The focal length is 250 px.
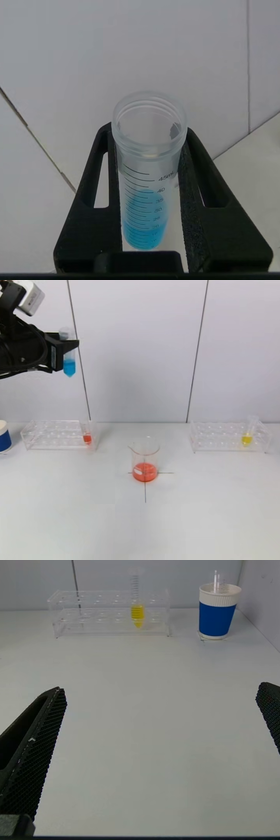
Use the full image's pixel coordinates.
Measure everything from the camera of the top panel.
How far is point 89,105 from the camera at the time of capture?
35.2cm

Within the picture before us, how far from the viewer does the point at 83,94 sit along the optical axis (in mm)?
339

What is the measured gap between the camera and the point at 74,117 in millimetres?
348

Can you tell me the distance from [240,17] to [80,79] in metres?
0.290

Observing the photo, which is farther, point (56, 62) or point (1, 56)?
point (56, 62)

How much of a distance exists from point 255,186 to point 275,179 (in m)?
0.041

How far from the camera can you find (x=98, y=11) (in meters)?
0.301

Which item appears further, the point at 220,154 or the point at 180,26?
the point at 220,154

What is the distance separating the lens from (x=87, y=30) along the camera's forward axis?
30.4 cm

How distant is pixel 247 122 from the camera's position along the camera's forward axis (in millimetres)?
572

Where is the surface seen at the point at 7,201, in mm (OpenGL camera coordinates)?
(-195, -90, -356)

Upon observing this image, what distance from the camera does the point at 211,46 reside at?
1.368ft

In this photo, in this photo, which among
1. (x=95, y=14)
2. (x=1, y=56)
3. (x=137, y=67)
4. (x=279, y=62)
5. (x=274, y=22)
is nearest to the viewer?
(x=1, y=56)

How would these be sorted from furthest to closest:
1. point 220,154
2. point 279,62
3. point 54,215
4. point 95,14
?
point 220,154, point 279,62, point 54,215, point 95,14

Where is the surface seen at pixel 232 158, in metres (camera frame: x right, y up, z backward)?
(0.209, -0.043, -0.587)

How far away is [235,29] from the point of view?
1.402 feet

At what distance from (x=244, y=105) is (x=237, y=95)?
0.039 metres

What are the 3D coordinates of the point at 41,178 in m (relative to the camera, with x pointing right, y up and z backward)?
(-0.147, -0.058, -0.366)

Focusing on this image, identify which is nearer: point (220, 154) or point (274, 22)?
point (274, 22)

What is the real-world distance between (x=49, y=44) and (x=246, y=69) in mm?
367

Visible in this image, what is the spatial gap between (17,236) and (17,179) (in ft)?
0.381

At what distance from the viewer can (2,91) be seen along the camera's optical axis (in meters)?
0.284

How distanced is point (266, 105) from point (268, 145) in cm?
9.1
